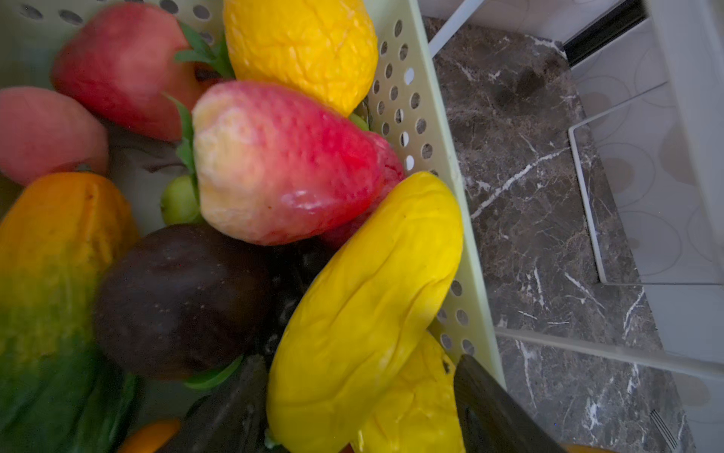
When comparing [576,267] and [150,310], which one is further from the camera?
[576,267]

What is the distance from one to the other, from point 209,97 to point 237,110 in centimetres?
1.2

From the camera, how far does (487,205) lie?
0.265 metres

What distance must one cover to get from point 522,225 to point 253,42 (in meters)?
0.298

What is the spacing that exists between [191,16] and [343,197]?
132 mm

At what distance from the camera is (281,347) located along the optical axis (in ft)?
0.301

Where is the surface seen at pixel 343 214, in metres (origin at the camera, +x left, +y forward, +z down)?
(0.006, 0.106, -0.005)

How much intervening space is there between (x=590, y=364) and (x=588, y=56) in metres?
0.442

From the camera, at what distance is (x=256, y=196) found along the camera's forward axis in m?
0.084

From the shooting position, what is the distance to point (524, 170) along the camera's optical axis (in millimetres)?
303

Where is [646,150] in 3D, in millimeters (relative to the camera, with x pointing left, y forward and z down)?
(-451, 395, -112)

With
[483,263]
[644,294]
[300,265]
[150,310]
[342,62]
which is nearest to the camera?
[150,310]

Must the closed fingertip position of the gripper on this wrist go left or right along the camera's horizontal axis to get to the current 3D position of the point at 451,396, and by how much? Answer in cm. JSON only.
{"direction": "right", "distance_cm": 4.3}

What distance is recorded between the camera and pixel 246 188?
83 millimetres

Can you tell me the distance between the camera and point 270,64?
10.5 cm

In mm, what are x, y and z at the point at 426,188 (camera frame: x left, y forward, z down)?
(-30, 111, -16)

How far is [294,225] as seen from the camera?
9.4 cm

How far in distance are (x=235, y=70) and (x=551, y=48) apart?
0.475 m

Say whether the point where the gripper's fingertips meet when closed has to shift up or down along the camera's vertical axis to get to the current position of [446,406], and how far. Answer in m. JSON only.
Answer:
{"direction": "down", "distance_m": 0.022}

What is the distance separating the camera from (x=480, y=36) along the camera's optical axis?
312 millimetres

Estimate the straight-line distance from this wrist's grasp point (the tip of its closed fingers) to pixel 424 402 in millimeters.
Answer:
38

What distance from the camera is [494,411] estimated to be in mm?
69

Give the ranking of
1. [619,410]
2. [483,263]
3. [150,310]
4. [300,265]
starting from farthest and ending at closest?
1. [619,410]
2. [483,263]
3. [300,265]
4. [150,310]

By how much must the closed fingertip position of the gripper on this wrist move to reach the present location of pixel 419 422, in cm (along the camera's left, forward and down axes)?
(-2.6, 1.2, 2.5)

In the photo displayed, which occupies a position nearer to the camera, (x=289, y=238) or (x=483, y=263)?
(x=289, y=238)

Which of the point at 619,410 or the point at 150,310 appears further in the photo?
the point at 619,410

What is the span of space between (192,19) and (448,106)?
0.742ft
